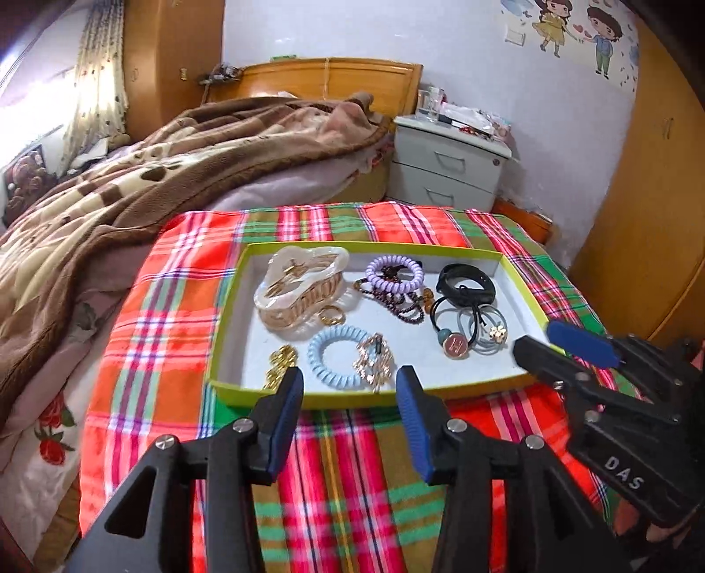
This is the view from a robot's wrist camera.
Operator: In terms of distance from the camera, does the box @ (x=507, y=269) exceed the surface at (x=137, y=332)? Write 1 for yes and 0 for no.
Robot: 1
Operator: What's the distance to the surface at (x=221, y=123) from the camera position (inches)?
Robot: 35.8 inches
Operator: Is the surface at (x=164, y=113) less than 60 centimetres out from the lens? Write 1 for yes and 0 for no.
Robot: 0
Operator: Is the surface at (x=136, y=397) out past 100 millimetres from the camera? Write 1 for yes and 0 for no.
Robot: 1
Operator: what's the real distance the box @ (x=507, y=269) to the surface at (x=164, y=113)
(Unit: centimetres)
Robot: 201.0 centimetres
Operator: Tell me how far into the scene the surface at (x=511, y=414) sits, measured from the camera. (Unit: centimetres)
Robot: 17.6 centimetres
